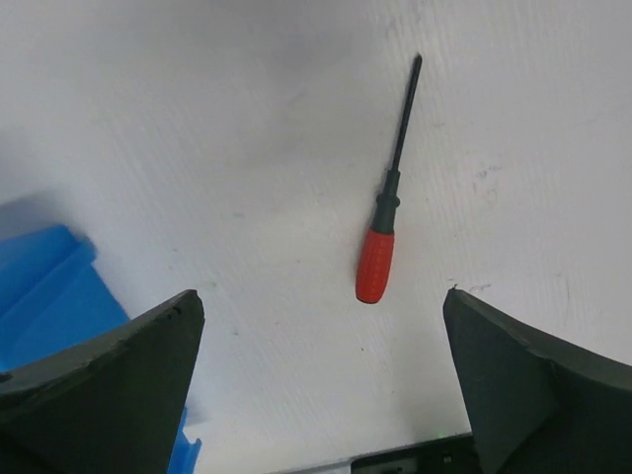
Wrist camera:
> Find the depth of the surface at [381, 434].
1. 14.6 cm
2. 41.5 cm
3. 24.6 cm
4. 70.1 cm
2.
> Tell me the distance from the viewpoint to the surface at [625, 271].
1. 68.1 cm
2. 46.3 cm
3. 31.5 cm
3.
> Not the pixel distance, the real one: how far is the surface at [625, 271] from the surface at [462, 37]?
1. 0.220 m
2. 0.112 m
1.
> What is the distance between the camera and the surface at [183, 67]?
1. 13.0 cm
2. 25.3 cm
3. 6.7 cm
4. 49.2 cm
2.
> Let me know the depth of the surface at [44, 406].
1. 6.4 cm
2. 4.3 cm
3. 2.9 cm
1.
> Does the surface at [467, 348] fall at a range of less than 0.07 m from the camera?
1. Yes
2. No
2.
